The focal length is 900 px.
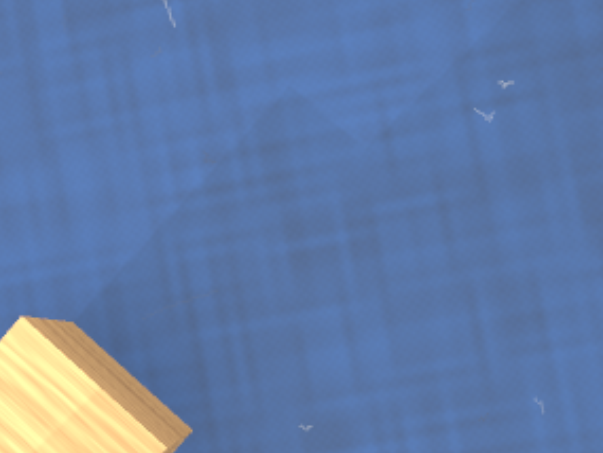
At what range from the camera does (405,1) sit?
22.4 cm

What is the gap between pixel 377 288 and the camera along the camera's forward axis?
0.215 meters

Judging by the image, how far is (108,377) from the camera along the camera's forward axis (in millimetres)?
188

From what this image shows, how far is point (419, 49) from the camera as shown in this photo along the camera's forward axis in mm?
222

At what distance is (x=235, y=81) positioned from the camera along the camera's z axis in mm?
222

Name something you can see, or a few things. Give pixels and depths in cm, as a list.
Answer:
- block [43, 447]: 17.2 cm
